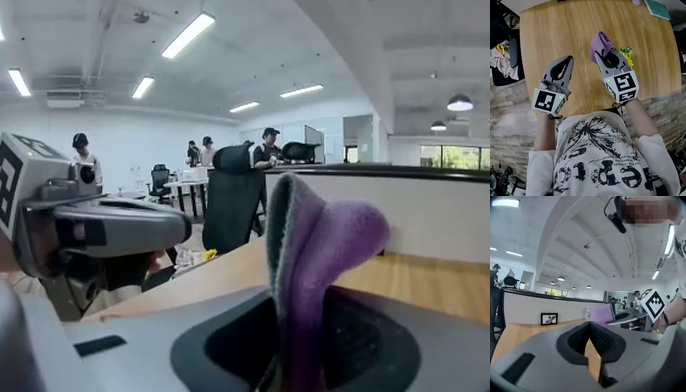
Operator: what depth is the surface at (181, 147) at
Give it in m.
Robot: approx. 5.72 m
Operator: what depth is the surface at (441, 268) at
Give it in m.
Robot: approx. 0.28 m
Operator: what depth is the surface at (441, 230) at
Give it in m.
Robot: approx. 0.31 m
